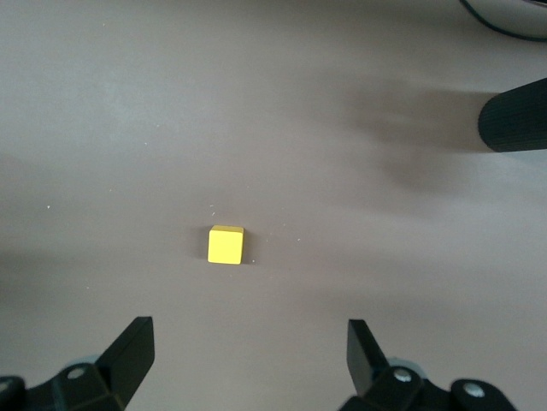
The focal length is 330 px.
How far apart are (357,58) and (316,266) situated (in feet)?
1.114

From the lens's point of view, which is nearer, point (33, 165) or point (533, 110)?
point (533, 110)

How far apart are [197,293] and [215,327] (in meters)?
0.067

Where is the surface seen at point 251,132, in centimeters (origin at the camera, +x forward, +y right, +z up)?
(52.6, -3.8, 11.8)

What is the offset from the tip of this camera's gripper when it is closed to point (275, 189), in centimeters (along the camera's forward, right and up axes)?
(37.3, 1.1, 8.7)

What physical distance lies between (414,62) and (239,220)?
37.4cm

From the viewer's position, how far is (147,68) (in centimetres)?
51.1

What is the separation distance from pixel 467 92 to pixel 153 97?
0.500 m

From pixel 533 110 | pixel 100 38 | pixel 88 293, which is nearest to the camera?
pixel 533 110

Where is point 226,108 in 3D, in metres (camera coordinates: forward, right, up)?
(0.521, -0.077, 0.155)

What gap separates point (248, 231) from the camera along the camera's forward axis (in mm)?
543

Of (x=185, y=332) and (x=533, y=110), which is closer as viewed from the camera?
(x=533, y=110)

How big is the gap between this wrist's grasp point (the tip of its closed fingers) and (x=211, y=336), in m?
0.440

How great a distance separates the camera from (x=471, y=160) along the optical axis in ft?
1.768

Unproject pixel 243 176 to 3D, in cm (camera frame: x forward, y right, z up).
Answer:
(53.3, -5.2, 4.8)

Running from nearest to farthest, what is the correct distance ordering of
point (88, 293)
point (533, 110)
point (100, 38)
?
point (533, 110)
point (100, 38)
point (88, 293)

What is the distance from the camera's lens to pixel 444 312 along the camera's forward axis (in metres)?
0.566

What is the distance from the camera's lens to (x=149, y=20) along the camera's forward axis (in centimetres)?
50.4

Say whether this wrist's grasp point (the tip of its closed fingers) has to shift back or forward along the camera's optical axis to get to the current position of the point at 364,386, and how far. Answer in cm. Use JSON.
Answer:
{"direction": "back", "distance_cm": 4.4}

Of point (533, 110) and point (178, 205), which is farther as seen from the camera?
point (178, 205)

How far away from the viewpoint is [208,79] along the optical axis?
1.690ft

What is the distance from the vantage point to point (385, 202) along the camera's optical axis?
21.38 inches

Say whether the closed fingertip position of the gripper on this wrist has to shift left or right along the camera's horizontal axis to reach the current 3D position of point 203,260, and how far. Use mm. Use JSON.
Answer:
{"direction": "left", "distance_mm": 108}

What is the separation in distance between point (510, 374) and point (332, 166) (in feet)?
1.606

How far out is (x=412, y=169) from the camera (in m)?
0.538

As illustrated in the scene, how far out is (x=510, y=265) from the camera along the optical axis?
56.0cm

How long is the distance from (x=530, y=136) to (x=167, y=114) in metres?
0.510
